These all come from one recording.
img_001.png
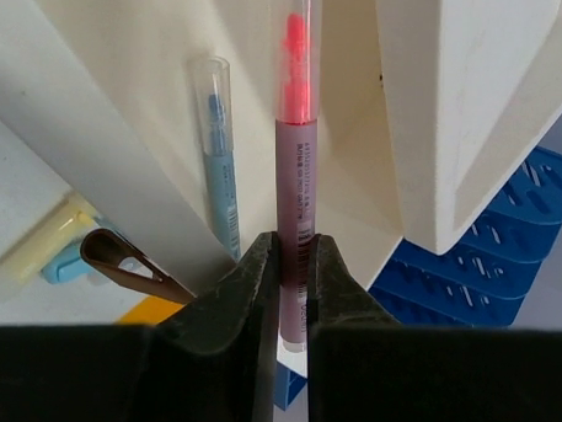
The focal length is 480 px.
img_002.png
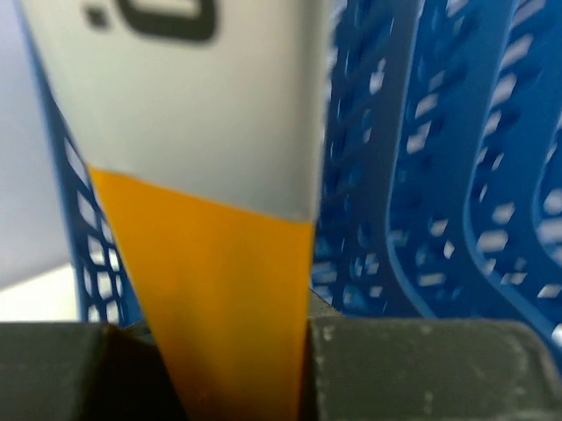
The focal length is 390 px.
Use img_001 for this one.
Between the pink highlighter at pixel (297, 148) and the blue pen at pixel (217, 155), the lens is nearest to the pink highlighter.
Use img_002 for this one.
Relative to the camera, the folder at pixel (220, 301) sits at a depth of five centimetres.
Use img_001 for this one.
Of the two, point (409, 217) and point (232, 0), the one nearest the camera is point (232, 0).
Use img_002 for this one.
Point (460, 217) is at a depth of twenty-four centimetres.
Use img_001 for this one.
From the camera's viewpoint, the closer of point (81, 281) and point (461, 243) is point (81, 281).
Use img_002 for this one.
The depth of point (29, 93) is twenty-nine centimetres.
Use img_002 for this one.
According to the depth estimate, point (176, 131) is five centimetres from the camera.
